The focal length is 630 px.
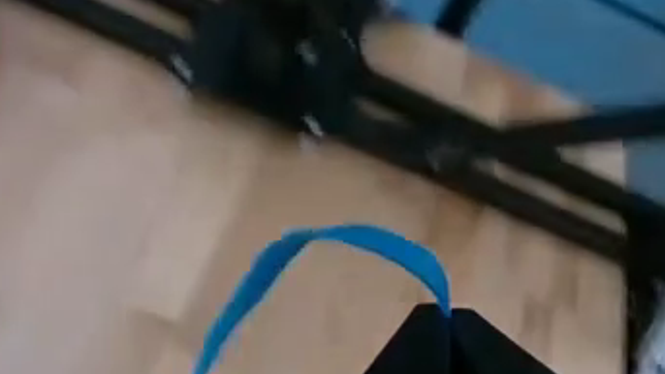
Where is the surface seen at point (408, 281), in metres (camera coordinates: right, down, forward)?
(0.054, 0.068, 0.442)

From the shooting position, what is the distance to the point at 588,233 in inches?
19.60

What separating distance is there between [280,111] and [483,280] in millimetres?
195

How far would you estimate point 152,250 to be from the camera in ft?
1.324

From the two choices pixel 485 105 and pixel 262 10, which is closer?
pixel 262 10

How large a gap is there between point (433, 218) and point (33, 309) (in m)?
0.275

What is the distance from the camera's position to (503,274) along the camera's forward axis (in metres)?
0.467

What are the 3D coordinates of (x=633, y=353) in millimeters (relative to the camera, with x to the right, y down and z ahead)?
(232, 129, 461)

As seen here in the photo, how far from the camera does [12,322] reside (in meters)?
0.360

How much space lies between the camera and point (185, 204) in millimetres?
427

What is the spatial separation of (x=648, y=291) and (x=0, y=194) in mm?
474

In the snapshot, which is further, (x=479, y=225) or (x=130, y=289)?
(x=479, y=225)

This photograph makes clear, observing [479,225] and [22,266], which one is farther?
[479,225]

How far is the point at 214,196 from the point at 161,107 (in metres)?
0.080

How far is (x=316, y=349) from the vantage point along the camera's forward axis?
39.8cm

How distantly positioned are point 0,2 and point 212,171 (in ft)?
0.638

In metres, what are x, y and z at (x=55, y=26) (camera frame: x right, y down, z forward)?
(-0.198, -0.115, 0.474)

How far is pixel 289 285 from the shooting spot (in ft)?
1.369

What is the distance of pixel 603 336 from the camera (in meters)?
0.461

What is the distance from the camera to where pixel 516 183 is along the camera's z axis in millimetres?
501

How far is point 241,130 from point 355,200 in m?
0.098
